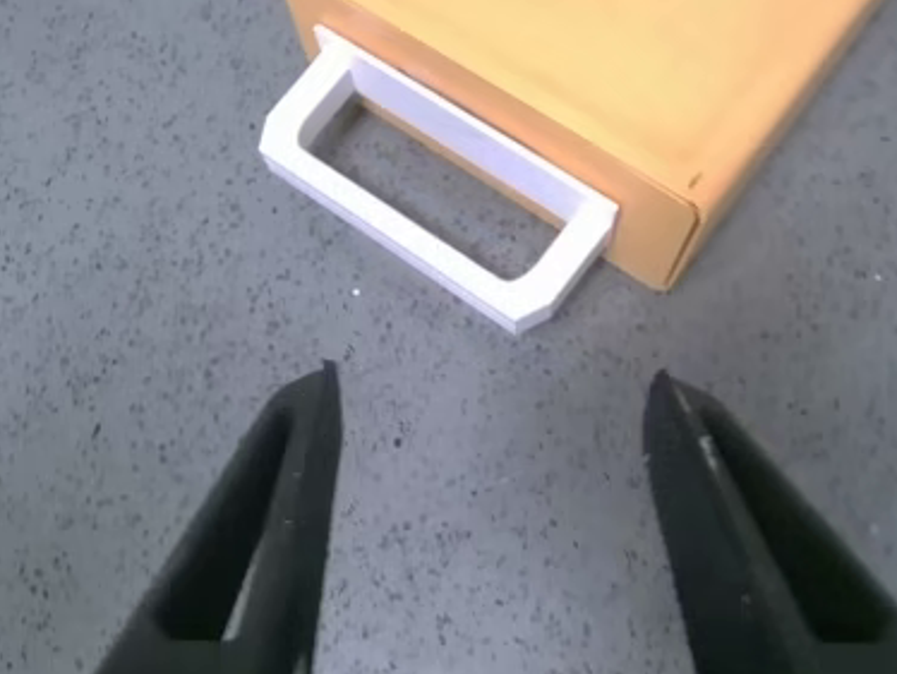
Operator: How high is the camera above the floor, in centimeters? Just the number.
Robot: 32.1
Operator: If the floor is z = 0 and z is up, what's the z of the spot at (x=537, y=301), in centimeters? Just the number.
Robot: 4.2
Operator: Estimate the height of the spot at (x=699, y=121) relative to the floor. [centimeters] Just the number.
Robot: 7.5
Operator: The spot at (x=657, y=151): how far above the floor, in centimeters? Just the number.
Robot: 7.7
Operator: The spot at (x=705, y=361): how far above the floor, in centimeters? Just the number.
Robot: 0.0
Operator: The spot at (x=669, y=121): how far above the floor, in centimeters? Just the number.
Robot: 7.5
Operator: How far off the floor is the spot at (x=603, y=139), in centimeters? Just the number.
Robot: 7.9
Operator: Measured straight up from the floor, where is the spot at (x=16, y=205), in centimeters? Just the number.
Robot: 0.0
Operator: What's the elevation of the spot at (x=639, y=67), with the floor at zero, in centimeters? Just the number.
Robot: 7.5
